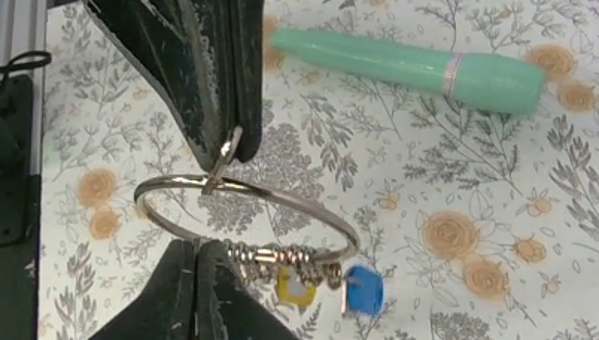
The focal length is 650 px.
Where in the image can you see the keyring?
(309, 208)

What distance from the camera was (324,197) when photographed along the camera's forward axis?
53.4 cm

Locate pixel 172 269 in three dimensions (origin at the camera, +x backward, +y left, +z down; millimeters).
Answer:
(-118, 24, 19)

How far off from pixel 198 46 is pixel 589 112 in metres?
0.450

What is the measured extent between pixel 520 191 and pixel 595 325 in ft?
0.355

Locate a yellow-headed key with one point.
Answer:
(292, 285)

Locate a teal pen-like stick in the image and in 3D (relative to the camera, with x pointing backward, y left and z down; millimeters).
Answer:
[406,64], at (-555, -86, -87)

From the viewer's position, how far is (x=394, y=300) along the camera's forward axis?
483mm

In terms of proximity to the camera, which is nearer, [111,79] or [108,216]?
[108,216]

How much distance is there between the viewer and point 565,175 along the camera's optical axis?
1.701 feet

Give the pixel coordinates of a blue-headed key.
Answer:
(365, 288)

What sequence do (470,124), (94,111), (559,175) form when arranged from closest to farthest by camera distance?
(559,175) < (470,124) < (94,111)

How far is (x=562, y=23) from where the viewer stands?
59.4 centimetres

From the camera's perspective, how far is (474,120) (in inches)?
21.84

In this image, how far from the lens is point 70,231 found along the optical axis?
54.7 centimetres

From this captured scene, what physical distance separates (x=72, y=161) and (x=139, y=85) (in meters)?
0.101

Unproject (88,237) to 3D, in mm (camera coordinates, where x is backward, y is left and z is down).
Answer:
(-541, 184, 59)

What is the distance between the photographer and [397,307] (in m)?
0.480

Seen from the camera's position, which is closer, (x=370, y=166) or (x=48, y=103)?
(x=370, y=166)

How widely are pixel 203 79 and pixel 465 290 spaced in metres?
0.355

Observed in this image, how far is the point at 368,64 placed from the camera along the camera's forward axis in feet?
1.873
